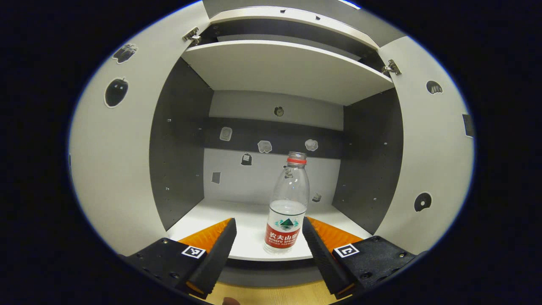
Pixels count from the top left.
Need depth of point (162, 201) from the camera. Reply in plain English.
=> The camera is 191 mm from point (162, 201).
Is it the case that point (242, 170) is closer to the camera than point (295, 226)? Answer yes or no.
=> no
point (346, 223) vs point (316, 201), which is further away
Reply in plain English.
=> It's point (316, 201).
